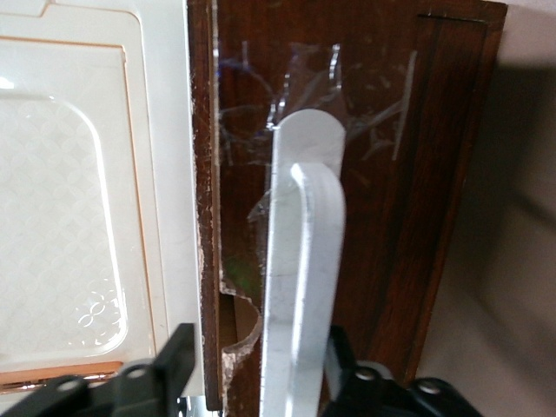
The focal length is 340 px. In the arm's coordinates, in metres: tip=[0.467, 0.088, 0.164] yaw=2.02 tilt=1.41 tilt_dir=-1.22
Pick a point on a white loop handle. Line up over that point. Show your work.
White loop handle: pixel (304, 286)
Going straight down, the gripper lands at: (275, 319)
Gap right in the image ≈ 0.034 m
Gap up in the image ≈ 0.026 m
Image right, in the arm's axes = (cos(yaw), sin(yaw)) = (cos(2.02), sin(2.02)) = (-0.434, 0.901)
Image up, in the arm's axes = (-sin(yaw), cos(yaw)) = (-0.901, -0.434)
Move = gap right × image right + gap up × image up = 0.034 × (-0.434, 0.901) + 0.026 × (-0.901, -0.434) = (-0.038, 0.019) m
Target = tip + move = (0.467, 0.088) + (-0.038, 0.019) = (0.429, 0.107) m
Distance to move = √((-0.038)² + 0.019²) = 0.042 m
Lined up to begin with (within 0.02 m)? 0.042 ≥ 0.02, so no
